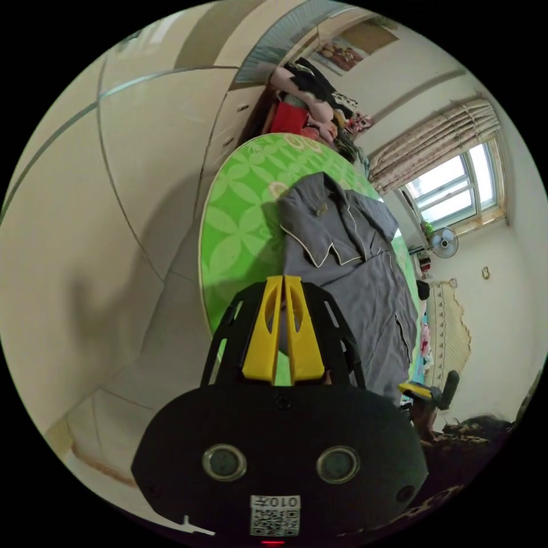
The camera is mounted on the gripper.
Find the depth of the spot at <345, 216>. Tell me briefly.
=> Measured from the camera, the spot at <345, 216> is 38.1 centimeters away.
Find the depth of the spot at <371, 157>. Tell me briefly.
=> Measured from the camera, the spot at <371, 157> is 149.4 centimeters away.
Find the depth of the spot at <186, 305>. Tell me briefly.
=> Measured from the camera, the spot at <186, 305> is 93.5 centimeters away.
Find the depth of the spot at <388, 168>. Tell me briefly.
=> Measured from the camera, the spot at <388, 168> is 143.5 centimeters away.
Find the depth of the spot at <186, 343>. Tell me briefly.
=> Measured from the camera, the spot at <186, 343> is 86.9 centimeters away.
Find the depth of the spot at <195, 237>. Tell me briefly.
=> Measured from the camera, the spot at <195, 237> is 106.7 centimeters away.
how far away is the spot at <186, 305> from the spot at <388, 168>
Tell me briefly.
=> Taking depth into account, the spot at <388, 168> and the spot at <186, 305> are 260.8 centimeters apart.
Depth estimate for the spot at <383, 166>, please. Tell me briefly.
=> The distance from the camera to the spot at <383, 166> is 144.8 centimeters.
